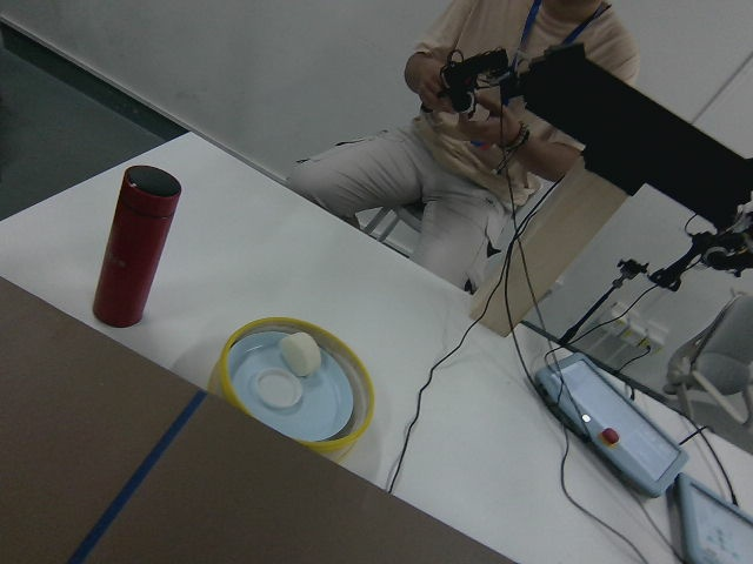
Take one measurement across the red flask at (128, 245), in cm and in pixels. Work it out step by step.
Real size: about 6.2 cm
Endpoints: (109, 239), (161, 255)
Size in the image = sqrt((161 - 109)^2 + (255 - 239)^2) = 54 px
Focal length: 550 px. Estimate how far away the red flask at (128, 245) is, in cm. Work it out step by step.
Depth = focal length * real size / size in the image = 550 * 6.2 / 54 = 63.1 cm
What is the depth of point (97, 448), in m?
0.493
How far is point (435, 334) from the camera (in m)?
1.029
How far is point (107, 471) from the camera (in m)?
0.483
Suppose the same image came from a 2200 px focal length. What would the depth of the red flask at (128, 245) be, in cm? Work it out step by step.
Depth = focal length * real size / size in the image = 2200 * 6.2 / 54 = 252.6 cm
